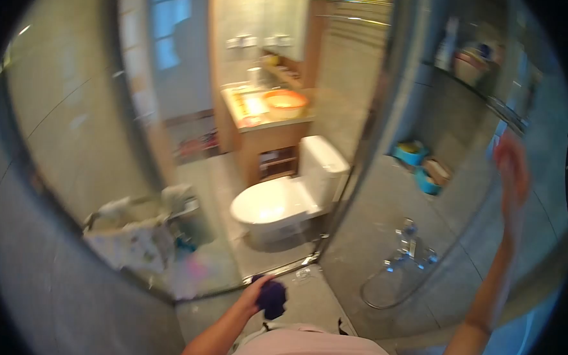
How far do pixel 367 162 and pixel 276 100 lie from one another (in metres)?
0.942

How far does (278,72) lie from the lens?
4.850ft

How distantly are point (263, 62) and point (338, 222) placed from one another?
1.457 meters

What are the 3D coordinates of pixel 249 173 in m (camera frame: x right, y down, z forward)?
(-0.334, -0.038, 1.889)

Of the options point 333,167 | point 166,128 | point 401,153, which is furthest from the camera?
point 166,128

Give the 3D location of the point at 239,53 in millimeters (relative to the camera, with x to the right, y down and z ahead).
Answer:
(-393, -1093, 1468)

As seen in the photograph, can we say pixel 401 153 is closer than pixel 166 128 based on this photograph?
Yes

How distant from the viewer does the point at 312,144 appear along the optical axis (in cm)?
125.3

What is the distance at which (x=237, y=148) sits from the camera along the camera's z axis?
2048 mm

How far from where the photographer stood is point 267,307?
0.434 m

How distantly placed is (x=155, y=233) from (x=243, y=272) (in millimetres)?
1008

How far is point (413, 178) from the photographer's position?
0.575 metres

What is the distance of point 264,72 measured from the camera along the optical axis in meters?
1.608

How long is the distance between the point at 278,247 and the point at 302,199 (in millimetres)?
426

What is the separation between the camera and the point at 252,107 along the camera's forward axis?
1384 millimetres

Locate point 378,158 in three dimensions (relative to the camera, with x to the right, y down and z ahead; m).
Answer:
(0.366, -0.073, 0.705)

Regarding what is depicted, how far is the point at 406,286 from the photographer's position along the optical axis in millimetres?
645

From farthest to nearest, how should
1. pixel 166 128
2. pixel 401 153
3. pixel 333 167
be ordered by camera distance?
pixel 166 128, pixel 333 167, pixel 401 153

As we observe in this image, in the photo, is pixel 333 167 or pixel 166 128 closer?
pixel 333 167

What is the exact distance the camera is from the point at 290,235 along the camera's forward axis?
151.6cm

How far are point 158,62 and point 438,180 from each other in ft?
6.295

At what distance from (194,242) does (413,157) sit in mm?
841
